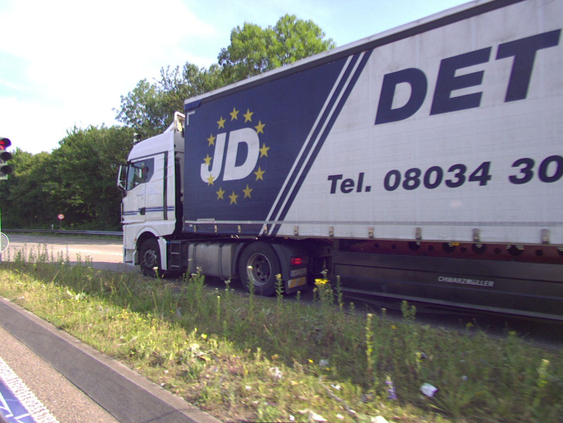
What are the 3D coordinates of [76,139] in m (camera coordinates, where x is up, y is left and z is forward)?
(7.76, 22.56, 38.11)

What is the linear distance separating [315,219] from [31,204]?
59747 mm

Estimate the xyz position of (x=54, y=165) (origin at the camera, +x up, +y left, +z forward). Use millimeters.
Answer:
(5632, 28652, 43459)

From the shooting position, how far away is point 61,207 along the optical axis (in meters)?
45.2

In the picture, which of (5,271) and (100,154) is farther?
(100,154)

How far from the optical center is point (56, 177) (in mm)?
43801

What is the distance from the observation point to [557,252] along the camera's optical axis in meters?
5.28

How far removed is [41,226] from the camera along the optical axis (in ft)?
180

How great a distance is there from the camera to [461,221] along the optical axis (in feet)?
14.3

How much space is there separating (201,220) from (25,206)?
59.2 metres

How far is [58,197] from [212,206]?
45.5 metres

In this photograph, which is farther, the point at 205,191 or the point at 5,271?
the point at 5,271

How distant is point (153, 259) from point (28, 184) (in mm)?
55117

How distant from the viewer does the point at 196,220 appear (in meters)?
7.45

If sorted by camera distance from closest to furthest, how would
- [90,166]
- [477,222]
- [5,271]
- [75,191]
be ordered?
[477,222], [5,271], [90,166], [75,191]

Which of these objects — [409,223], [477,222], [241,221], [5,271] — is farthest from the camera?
[5,271]

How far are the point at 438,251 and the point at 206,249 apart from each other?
439 centimetres

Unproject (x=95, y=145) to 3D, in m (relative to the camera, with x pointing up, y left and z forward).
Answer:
(7.06, 20.43, 37.94)

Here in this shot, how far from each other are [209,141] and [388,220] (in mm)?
4063

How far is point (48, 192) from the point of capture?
42749mm

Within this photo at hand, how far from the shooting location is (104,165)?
32.7 m

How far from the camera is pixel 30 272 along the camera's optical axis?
797 centimetres

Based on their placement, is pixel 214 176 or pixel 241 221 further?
pixel 214 176
